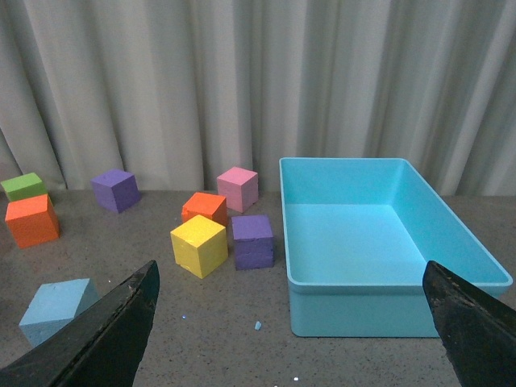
1. The block at pixel 199,241 — left of the gripper or not?
Options: Yes | No
Yes
2. Along the approach direction, how far must the gripper still advance to reach the block at pixel 199,241?
Options: 0.282 m | 0.166 m
0.282 m
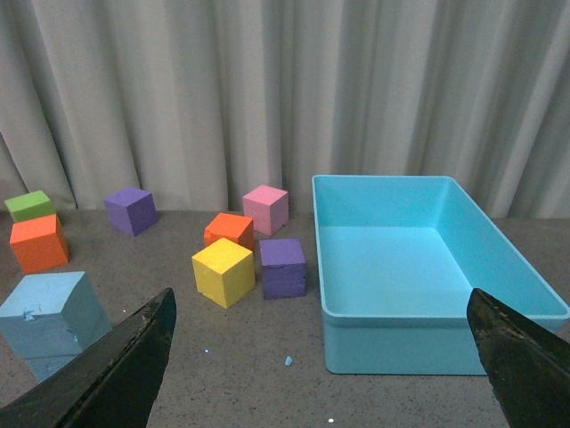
3. The nicked blue block at pixel 52,316 — left of the gripper or not?
Options: Yes | No
Yes
4. Along the approach direction, how far must the gripper still advance to reach the nicked blue block at pixel 52,316?
Options: 0.146 m | 0.516 m | 0.275 m | 0.078 m
0.146 m
